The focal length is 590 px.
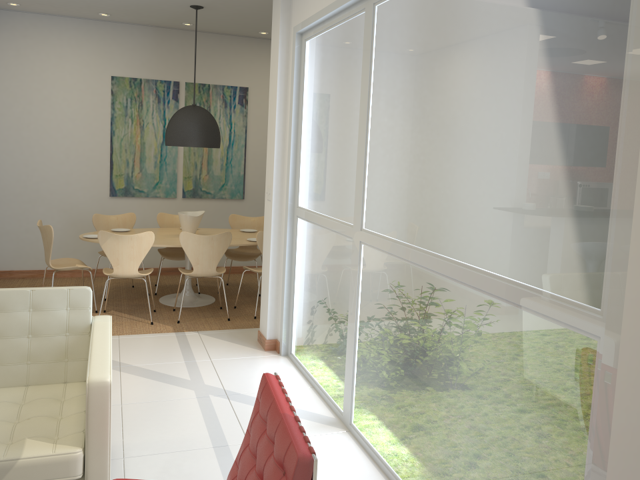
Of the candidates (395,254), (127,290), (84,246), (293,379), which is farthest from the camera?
(84,246)

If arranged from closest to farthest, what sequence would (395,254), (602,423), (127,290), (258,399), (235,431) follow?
(602,423) < (258,399) < (395,254) < (235,431) < (127,290)

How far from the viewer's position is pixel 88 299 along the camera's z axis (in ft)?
10.5

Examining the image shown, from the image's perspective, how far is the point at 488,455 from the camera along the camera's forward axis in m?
2.41

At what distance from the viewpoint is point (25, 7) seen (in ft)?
21.5

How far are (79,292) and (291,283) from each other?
6.62 feet

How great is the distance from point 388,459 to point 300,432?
1.47 metres

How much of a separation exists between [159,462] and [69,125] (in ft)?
17.0

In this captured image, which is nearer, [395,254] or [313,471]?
[313,471]

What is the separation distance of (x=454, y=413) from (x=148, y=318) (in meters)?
3.98

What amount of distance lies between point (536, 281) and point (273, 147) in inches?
124

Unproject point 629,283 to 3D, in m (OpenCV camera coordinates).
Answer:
(0.87, 0.12, 1.67)

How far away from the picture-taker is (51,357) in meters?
3.12

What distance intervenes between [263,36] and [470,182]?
19.2ft

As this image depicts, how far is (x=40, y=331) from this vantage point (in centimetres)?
312

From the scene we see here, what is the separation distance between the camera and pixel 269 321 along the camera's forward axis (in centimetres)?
509

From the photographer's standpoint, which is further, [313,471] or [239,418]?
[239,418]

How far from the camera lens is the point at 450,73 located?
2.63m

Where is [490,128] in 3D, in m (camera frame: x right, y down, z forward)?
(0.69, -0.45, 2.36)

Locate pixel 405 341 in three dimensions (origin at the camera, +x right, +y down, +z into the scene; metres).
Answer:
(0.44, 0.52, 3.06)

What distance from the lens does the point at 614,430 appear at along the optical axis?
173cm

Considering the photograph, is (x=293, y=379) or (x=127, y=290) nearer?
(x=293, y=379)

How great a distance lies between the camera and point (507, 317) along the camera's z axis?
89.9 inches
